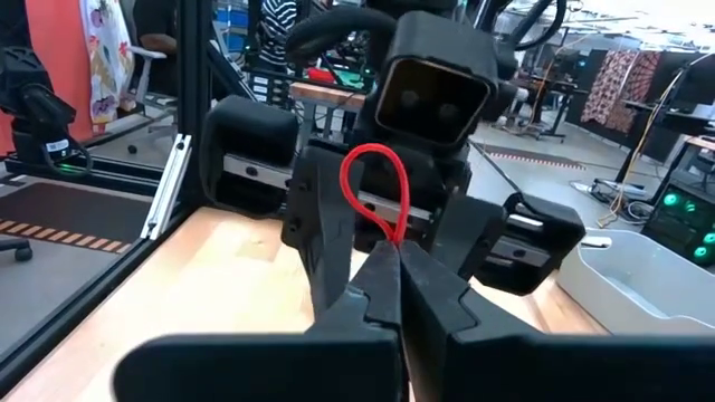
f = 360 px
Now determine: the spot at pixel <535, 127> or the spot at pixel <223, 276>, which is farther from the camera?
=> the spot at pixel <535, 127>
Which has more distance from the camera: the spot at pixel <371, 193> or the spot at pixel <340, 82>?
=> the spot at pixel <340, 82>
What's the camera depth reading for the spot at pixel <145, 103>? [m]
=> 2.87m
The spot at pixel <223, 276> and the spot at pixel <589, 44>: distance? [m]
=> 5.34m
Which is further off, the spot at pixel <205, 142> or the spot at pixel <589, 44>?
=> the spot at pixel <589, 44>
